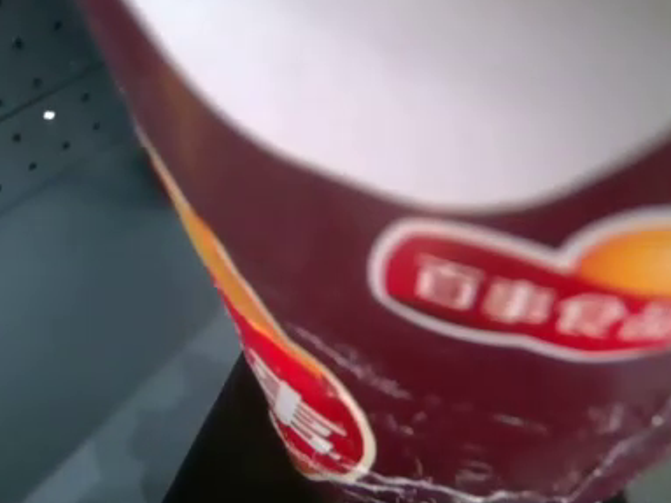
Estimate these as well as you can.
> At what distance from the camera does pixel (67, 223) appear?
14.1in.
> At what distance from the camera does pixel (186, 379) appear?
11.8in.
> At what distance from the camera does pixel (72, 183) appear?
14.9in.
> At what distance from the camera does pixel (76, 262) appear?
13.5in.
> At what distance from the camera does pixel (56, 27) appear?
13.1in.
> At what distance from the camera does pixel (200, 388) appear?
11.7in.
